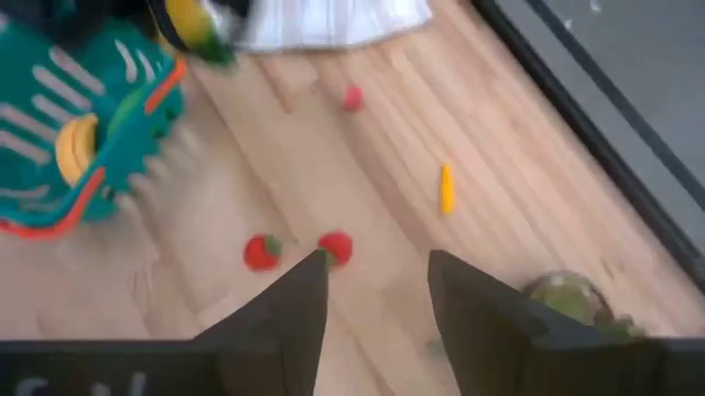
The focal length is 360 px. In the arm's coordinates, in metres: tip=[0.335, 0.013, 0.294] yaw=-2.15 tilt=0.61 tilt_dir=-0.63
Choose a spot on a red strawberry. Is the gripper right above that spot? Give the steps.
Red strawberry: at (262, 248)
Where the gripper would land: (348, 284)
Offset right in the picture ≈ -0.094 m
Offset up in the picture ≈ 0.035 m
Picture right, in the arm's axes = (cos(yaw), sin(yaw)) = (cos(-2.15), sin(-2.15)) = (-0.547, -0.837)
Picture up, in the arm's axes = (-sin(yaw), cos(yaw)) = (0.837, -0.547)
Move = offset right · picture right + offset up · picture up = -0.094 · (-0.547, -0.837) + 0.035 · (0.837, -0.547) = (0.081, 0.060) m
New position = tip + move = (0.335, 0.013) + (0.081, 0.060) = (0.416, 0.073) m
Length of the move = √(0.081² + 0.060²) = 0.101 m
Lined up (within 0.02 m)? 0.101 ≥ 0.02, so no
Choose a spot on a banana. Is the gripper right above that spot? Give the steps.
Banana: at (74, 146)
Where the gripper would land: (348, 284)
Offset right in the picture ≈ -0.305 m
Offset up in the picture ≈ 0.142 m
Picture right, in the arm's axes = (cos(yaw), sin(yaw)) = (cos(-2.15), sin(-2.15)) = (-0.547, -0.837)
Picture up, in the arm's axes = (-sin(yaw), cos(yaw)) = (0.837, -0.547)
Move = offset right · picture right + offset up · picture up = -0.305 · (-0.547, -0.837) + 0.142 · (0.837, -0.547) = (0.286, 0.178) m
New position = tip + move = (0.335, 0.013) + (0.286, 0.178) = (0.621, 0.191) m
Length of the move = √(0.286² + 0.178²) = 0.337 m
Lined up (within 0.02 m)? 0.337 ≥ 0.02, so no
